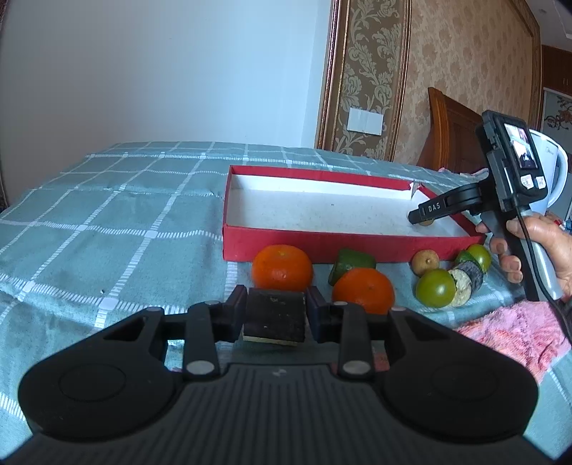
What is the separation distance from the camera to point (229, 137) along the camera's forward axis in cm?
87.5

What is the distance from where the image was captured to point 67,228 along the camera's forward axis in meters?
0.229

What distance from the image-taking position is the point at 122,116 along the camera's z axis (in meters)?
0.708

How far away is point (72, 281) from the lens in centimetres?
16.4

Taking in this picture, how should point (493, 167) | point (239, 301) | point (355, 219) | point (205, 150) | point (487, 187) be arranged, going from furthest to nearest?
point (205, 150)
point (355, 219)
point (487, 187)
point (493, 167)
point (239, 301)

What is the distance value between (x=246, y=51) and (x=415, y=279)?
856mm

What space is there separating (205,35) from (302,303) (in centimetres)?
88.3

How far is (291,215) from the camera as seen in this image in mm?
312

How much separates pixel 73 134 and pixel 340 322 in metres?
0.968

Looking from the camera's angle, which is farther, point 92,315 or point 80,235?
point 80,235

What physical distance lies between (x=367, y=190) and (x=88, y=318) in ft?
1.303

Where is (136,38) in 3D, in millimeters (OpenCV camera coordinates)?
(-450, -596, 599)

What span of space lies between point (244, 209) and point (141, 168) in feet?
0.834

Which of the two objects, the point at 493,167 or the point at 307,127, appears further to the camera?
the point at 307,127

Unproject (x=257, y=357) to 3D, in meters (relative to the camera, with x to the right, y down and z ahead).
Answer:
(-0.012, 0.075, 0.138)

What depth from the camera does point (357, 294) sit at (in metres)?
0.155

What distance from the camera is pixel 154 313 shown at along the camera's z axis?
0.087 metres

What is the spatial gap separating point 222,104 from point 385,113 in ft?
2.098

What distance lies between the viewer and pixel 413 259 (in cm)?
23.2

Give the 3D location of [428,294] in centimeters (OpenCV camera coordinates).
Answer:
(11.9, 5.4, 18.2)

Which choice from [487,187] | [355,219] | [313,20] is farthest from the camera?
[313,20]

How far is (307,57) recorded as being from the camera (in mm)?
824

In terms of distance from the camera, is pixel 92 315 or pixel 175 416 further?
pixel 92 315
